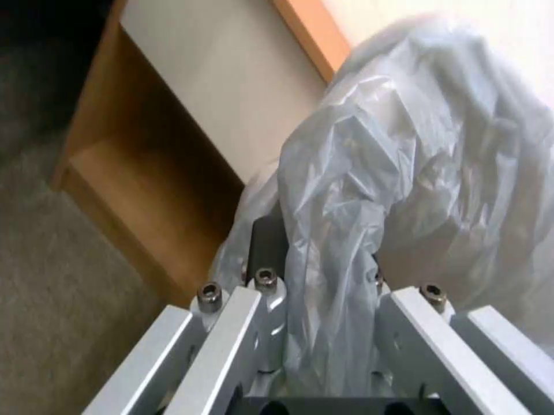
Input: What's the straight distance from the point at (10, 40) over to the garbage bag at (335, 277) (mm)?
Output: 702 mm
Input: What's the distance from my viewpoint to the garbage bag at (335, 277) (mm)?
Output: 95 mm
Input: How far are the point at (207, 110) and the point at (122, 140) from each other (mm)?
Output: 278 mm
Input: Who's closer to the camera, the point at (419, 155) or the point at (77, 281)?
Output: The point at (419, 155)
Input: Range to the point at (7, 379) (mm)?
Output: 345 mm
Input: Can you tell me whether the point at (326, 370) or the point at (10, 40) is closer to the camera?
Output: The point at (326, 370)
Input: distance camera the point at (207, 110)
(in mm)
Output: 348 mm
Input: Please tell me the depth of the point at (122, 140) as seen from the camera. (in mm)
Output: 532 mm
